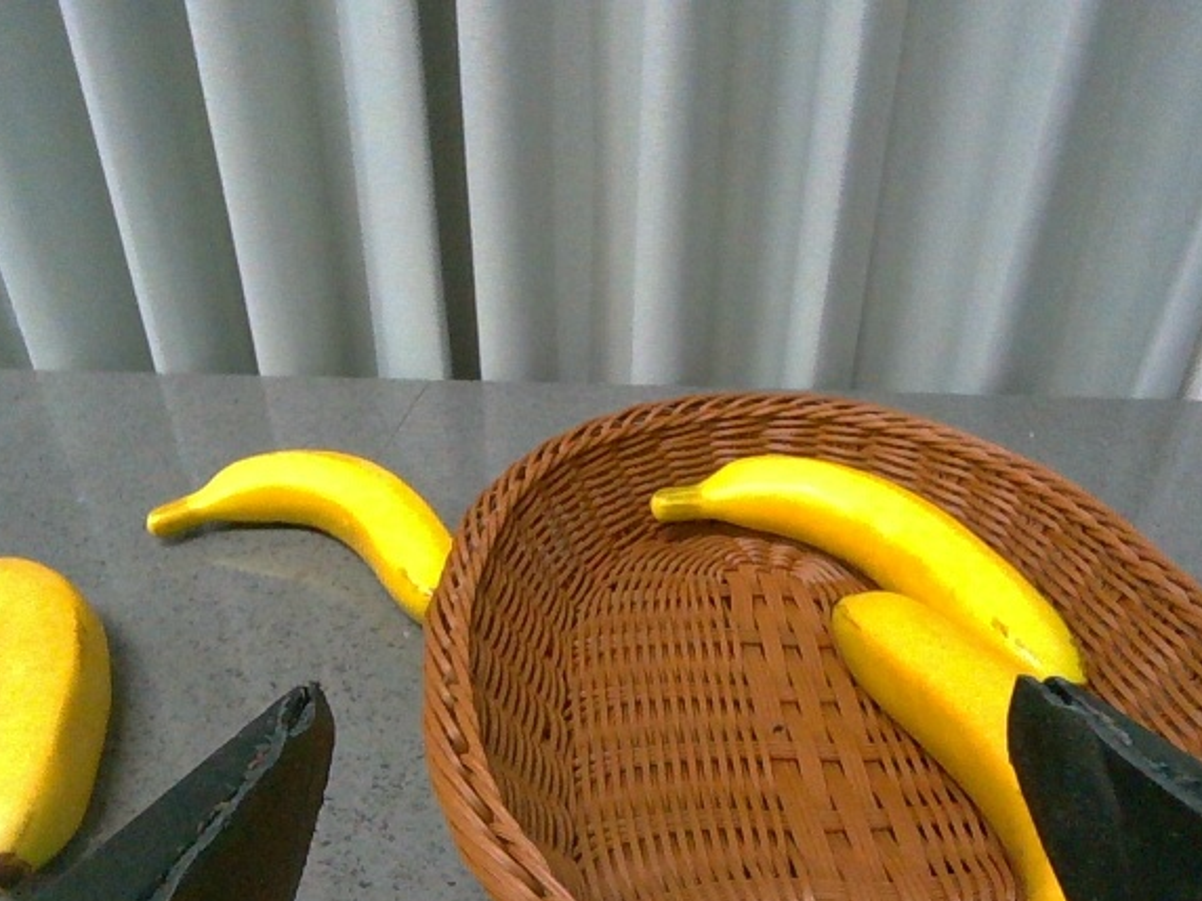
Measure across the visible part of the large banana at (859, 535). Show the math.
Physical size ~ 15.7 cm
Edge pixels: (714, 475), (1060, 618)
Size in the image = sqrt((1060 - 714)**2 + (618 - 475)**2) = 374 px
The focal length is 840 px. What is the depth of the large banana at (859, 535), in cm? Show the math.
Distance from the camera = focal length * physical size / size in the image = 840 * 15.7 / 374 = 35.3 cm
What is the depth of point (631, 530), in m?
0.404
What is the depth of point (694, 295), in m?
0.618
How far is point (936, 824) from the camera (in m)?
0.265
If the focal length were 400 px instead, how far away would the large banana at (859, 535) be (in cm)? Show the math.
Distance from the camera = focal length * physical size / size in the image = 400 * 15.7 / 374 = 16.8 cm
